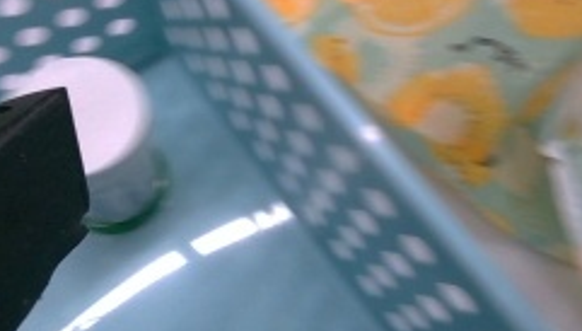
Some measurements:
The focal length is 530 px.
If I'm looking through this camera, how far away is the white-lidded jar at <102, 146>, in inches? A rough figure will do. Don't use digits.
six inches
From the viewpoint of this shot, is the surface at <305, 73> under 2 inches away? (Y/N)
N
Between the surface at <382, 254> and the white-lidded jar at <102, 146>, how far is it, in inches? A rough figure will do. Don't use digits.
three inches
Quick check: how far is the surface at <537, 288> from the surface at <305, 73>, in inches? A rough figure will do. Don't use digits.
five inches
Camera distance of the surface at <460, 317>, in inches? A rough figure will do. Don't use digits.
five inches
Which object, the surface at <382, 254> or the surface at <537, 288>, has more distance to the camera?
the surface at <537, 288>
